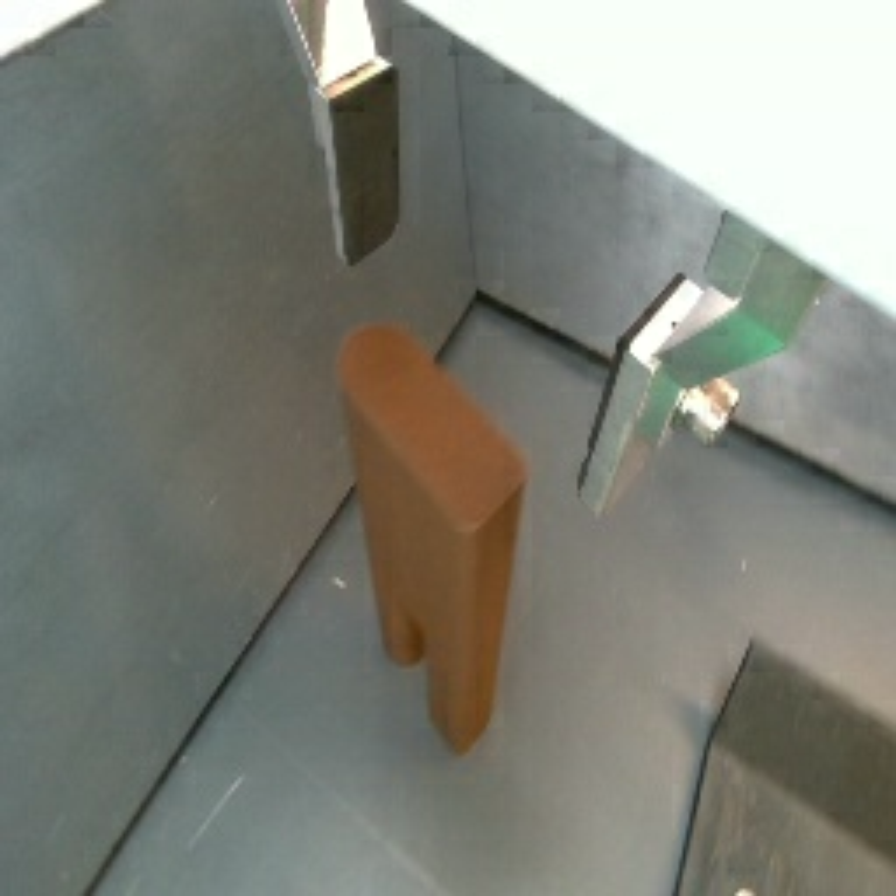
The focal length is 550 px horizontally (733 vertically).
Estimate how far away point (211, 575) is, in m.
0.263
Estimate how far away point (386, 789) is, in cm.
24.8
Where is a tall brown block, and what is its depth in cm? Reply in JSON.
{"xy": [439, 488], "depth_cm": 14.0}
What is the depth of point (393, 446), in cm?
14.7
